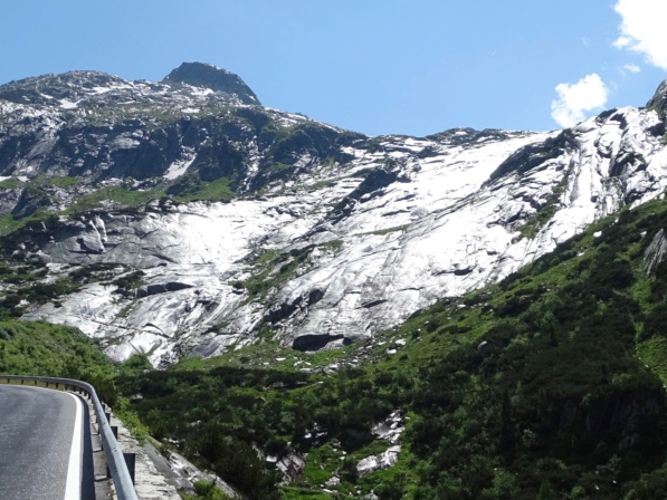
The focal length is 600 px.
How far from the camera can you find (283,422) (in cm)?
5851

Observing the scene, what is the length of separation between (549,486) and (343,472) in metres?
18.3

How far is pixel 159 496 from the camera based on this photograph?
39.1 feet

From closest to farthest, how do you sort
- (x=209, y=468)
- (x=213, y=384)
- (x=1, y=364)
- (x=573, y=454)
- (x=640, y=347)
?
(x=209, y=468)
(x=573, y=454)
(x=640, y=347)
(x=1, y=364)
(x=213, y=384)

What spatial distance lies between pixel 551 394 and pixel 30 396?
35.8 metres

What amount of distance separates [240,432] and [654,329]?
37.7 metres

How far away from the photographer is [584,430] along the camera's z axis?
137ft

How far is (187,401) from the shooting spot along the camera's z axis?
66.6 metres

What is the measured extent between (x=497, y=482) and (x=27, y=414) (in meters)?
30.0

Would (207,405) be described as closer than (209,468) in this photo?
No

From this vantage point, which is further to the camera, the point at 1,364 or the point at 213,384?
the point at 213,384

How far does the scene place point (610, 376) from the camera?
44.8 meters

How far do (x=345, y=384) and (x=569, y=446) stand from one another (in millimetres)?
33028

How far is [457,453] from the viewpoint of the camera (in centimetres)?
4591

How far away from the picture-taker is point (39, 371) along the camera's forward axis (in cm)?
6164

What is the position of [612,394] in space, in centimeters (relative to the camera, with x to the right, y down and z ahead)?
(1985, 1034, 4151)

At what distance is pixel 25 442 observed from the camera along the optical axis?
54.6 feet

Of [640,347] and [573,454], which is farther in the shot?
[640,347]

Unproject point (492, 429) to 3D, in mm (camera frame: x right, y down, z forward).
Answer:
(12863, 14582, 47357)

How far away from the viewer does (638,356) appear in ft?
157

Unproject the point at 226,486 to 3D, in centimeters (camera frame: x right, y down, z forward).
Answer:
(-345, 767, 1903)

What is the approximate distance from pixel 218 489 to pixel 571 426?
110ft

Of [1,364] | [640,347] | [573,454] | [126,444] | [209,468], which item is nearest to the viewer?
[126,444]
